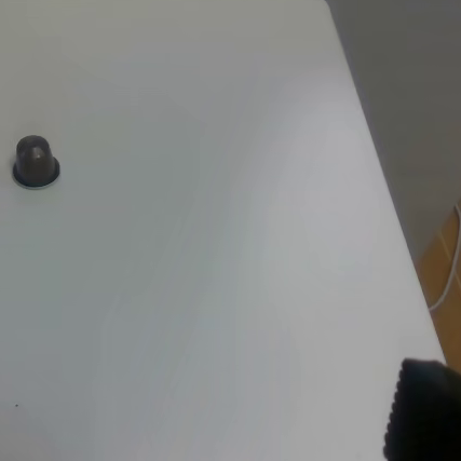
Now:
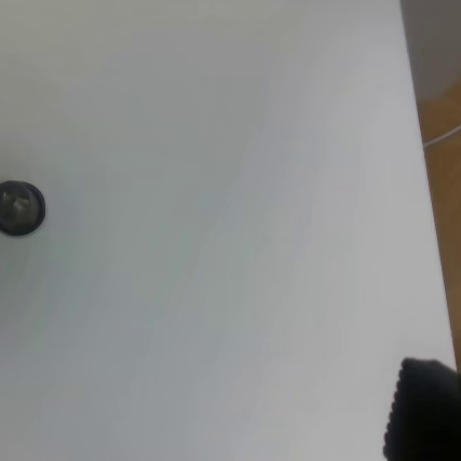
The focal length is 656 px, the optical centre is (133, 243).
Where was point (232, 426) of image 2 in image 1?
[219, 336]
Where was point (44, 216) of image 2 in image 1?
[58, 175]
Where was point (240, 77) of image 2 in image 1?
[221, 106]
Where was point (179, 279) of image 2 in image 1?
[171, 226]
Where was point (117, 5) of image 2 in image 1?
[125, 60]
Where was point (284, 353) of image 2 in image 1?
[265, 284]
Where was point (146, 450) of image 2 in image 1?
[138, 349]
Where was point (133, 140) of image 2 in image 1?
[135, 136]
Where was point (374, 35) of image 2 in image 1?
[325, 91]
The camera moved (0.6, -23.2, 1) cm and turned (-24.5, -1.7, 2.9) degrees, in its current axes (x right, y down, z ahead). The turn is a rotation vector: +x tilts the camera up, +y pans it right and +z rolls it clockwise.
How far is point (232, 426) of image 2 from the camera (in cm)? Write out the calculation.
Match in image 1: (219, 336)
Lens distortion: small
With the camera's turn undone = (219, 336) rotated by (24.5, 1.7, -2.9) degrees = (240, 44)
Disparity in y = 44 - 426 = -382 px
Pixels from centre = 44 - 243 = -199 px
Depth = (focal length * move down - pixels from centre * move ahead) / disparity = (656 * (-23.2) - (-199) * 1) / (-382) = (-15219.2 - (-199)) / (-382) = -15020.2 / (-382) = 39.3 cm
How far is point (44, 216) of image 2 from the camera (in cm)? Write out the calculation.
Match in image 1: (58, 175)
Lens distortion: small
With the camera's turn undone = (58, 175) rotated by (24.5, 1.7, -2.9) degrees = (56, -137)
Disparity in y = -137 - 216 = -353 px
Pixels from centre = -137 - 243 = -380 px
Depth = (focal length * move down - pixels from centre * move ahead) / disparity = (656 * (-23.2) - (-380) * 1) / (-353) = (-15219.2 - (-380)) / (-353) = -14839.2 / (-353) = 42.0 cm
